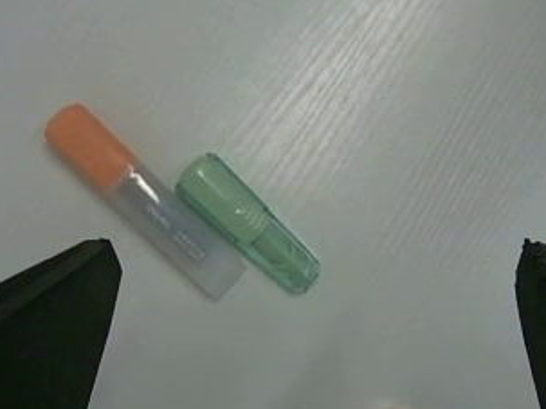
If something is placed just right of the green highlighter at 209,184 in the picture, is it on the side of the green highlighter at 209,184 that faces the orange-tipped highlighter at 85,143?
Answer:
no
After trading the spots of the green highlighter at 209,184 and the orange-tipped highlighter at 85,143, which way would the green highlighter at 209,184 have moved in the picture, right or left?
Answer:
left
